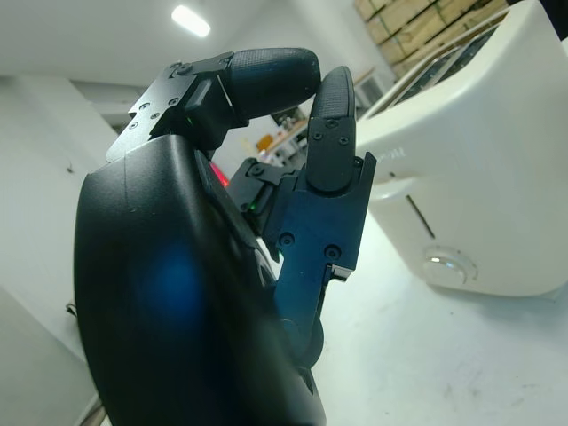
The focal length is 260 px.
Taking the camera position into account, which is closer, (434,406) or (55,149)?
(434,406)

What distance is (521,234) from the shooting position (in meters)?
0.164

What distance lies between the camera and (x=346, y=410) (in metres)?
0.210

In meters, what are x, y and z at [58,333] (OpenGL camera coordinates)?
(-1.387, -0.804, -1.642)

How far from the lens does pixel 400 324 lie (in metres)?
0.241

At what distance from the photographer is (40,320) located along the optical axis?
1.597 meters

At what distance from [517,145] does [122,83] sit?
12.382 ft

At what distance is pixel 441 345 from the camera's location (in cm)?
20.4

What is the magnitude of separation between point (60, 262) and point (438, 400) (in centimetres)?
232.6

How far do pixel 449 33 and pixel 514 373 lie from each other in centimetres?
317.0

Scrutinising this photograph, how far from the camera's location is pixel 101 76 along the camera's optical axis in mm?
2764

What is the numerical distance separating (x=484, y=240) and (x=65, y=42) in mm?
3090

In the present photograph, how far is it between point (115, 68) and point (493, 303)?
355.5 cm

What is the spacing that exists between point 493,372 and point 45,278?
7.552ft

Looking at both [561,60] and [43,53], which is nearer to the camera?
[561,60]

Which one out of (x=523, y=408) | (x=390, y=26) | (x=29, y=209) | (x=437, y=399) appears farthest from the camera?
(x=390, y=26)

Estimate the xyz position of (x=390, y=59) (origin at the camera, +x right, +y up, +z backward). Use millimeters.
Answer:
(1197, 1550, -2770)

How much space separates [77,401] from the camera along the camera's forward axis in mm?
1578

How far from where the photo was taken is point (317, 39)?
10.513ft

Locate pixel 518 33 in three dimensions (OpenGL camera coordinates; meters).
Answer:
(0.156, 0.112, -0.164)

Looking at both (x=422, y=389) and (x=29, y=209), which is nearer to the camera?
(x=422, y=389)

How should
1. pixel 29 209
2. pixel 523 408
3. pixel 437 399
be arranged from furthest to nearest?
pixel 29 209 > pixel 437 399 > pixel 523 408

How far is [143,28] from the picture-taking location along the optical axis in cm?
256.6
